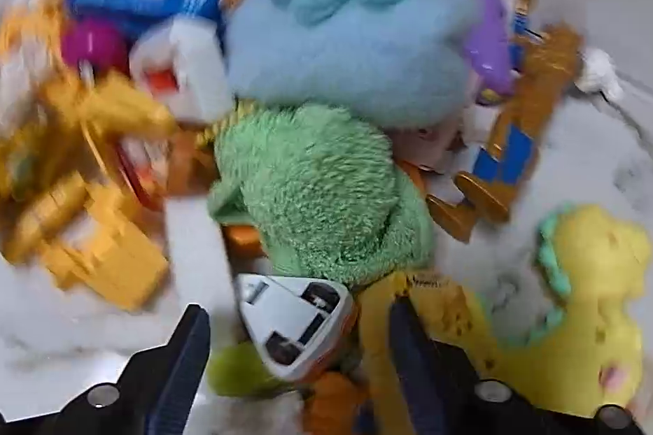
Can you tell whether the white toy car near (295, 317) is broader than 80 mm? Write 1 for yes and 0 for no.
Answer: 0
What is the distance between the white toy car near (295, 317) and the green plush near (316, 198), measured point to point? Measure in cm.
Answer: Just about 3.7 cm.
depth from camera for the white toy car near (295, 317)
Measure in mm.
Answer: 127 mm from the camera.
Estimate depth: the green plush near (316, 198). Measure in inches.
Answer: I'd estimate 4.7 in.
